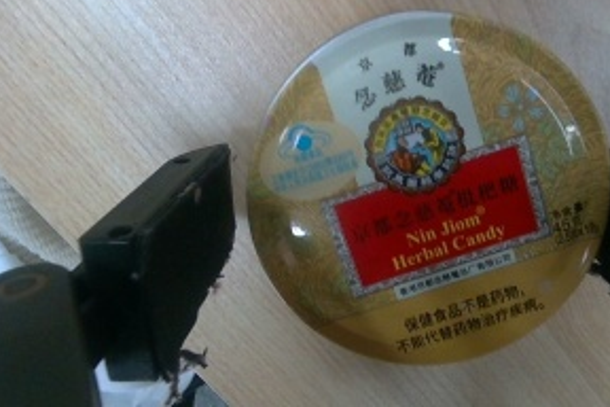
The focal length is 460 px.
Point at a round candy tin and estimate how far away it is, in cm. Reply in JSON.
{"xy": [431, 168], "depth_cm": 8.7}
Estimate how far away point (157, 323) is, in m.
0.065
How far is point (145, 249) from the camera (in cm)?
6.2
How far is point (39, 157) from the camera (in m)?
0.108
